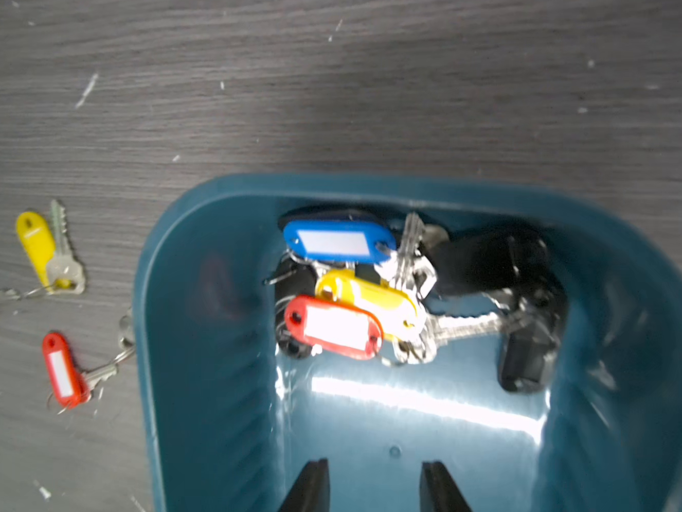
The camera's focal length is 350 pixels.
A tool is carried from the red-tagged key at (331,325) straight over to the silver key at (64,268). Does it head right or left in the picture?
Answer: left
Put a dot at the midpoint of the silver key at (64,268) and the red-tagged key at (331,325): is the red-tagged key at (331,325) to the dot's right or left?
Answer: right
